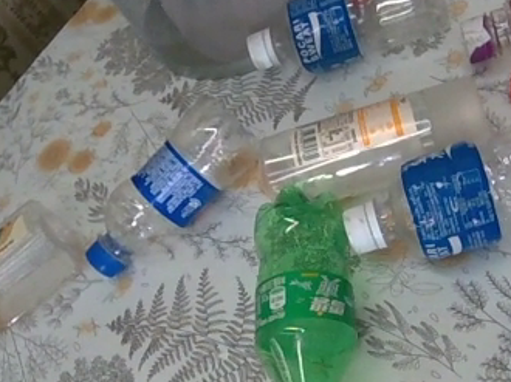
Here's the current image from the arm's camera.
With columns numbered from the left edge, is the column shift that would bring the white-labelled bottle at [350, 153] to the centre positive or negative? Negative.
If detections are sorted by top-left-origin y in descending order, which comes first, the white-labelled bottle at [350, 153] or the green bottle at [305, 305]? The green bottle.
